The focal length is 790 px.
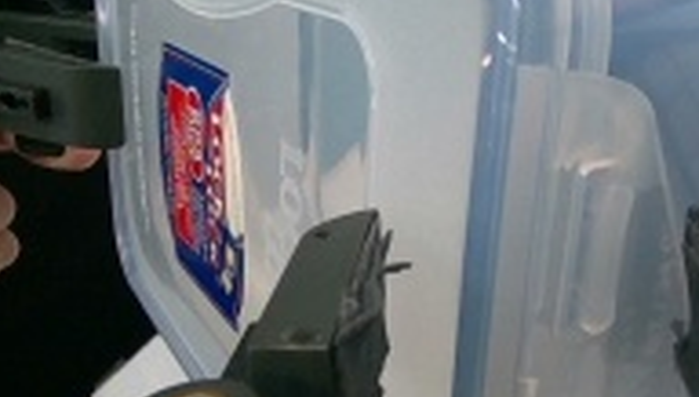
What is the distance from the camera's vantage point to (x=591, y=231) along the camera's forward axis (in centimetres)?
9.0

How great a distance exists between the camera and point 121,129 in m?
0.241

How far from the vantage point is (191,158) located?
212mm

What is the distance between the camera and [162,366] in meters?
0.550

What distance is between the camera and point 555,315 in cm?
9.1

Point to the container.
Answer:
[424,67]

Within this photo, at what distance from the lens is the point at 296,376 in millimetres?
71

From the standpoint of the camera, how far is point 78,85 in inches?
9.01

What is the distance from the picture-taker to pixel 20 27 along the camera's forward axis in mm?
285
